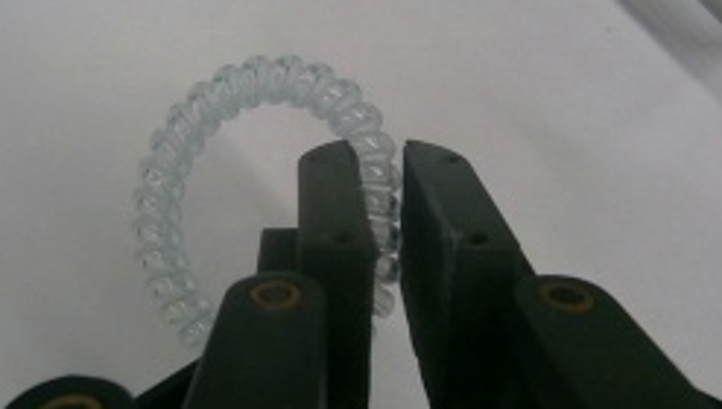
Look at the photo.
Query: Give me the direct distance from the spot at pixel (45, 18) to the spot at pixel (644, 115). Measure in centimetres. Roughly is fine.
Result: About 19 centimetres
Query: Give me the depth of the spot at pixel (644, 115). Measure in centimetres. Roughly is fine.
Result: About 20 centimetres
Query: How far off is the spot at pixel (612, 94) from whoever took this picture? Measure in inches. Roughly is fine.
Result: About 8 inches
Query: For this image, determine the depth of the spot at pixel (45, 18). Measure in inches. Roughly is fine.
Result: About 8 inches
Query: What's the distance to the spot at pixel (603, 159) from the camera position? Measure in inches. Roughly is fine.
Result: About 8 inches
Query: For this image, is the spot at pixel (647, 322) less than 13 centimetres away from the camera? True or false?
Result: False
